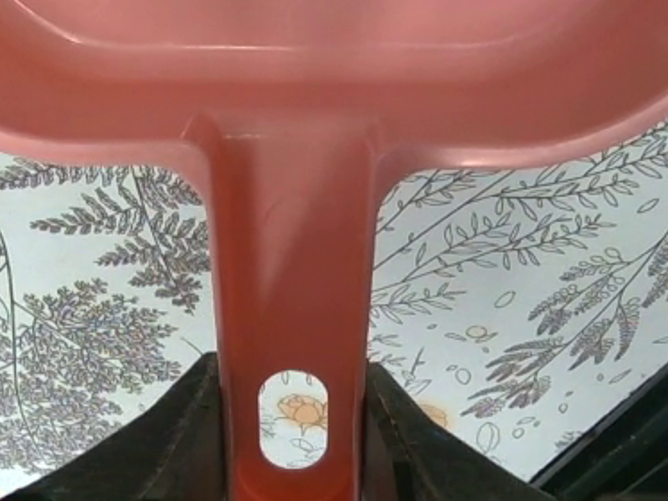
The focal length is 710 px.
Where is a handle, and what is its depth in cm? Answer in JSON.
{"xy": [292, 206], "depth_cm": 11.3}
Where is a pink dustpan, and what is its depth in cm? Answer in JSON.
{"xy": [292, 31], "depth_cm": 12.9}
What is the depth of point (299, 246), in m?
0.116
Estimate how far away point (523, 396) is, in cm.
24.1
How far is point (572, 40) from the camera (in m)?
0.122
